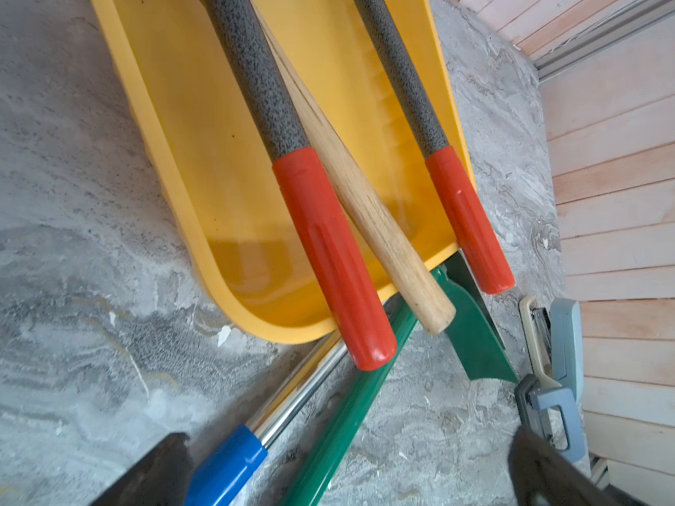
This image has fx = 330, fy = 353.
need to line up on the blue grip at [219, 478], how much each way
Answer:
0.072 m left and 0.103 m down, roughly.
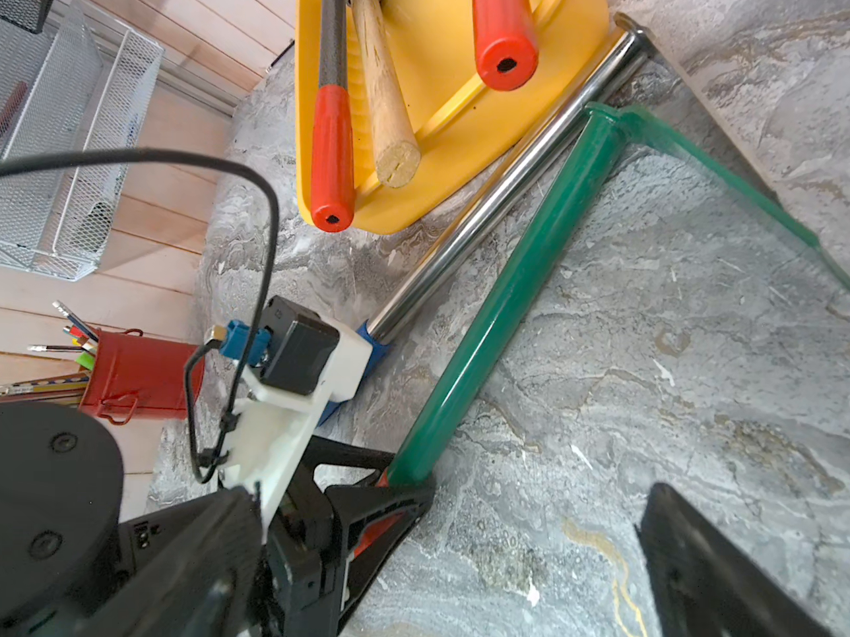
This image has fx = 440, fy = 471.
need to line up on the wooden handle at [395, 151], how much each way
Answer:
0.031 m left and 0.033 m up, roughly.
